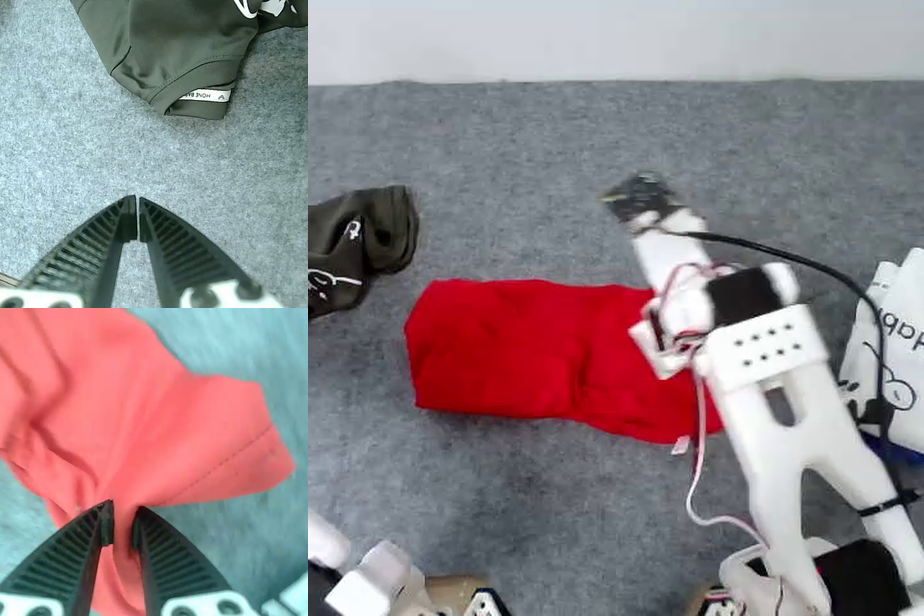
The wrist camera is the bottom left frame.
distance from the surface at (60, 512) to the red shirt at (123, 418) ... 3.1 in
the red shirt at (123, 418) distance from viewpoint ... 7.4 in
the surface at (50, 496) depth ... 7.6 in
